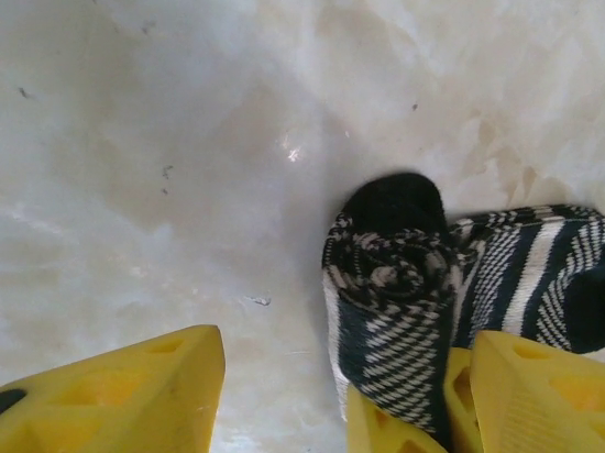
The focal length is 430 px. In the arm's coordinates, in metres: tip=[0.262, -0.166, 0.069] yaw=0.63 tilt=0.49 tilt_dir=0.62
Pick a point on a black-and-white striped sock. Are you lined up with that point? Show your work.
Black-and-white striped sock: pixel (402, 300)
Going straight down, the gripper lands at: (264, 229)
Error right in the picture ≈ 0.025 m
Error up in the picture ≈ -0.007 m
Picture right, in the arm's axes = (cos(yaw), sin(yaw)) = (cos(0.63), sin(0.63)) = (0.808, 0.589)
Picture up, in the arm's axes = (-sin(yaw), cos(yaw)) = (-0.589, 0.808)
Move = error right × picture right + error up × picture up = 0.025 × (0.808, 0.589) + (-0.007) × (-0.589, 0.808) = (0.024, 0.009) m
New position = tip + move = (0.262, -0.166) + (0.024, 0.009) = (0.286, -0.157) m
Length of the move = √(0.024² + 0.009²) = 0.026 m
Lined up (within 0.02 m)? 0.026 ≥ 0.02, so no
